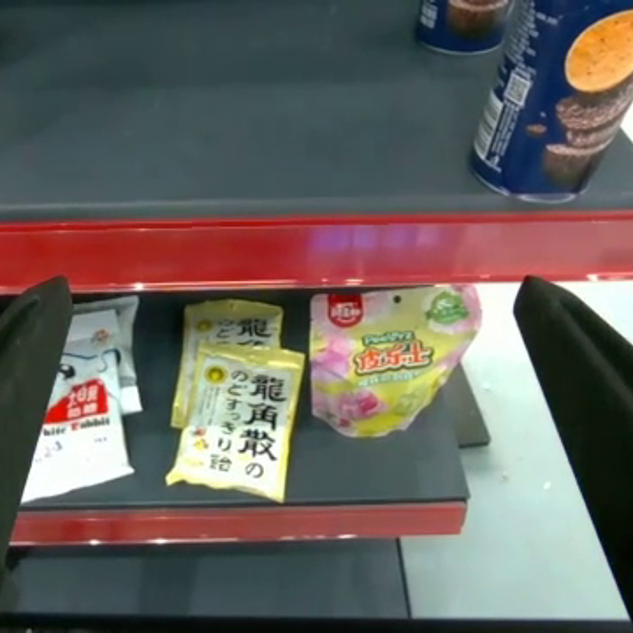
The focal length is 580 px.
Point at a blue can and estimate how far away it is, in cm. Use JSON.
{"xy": [582, 43], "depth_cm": 25.8}
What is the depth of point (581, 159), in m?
0.299
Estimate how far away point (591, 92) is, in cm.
27.2
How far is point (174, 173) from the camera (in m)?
0.339
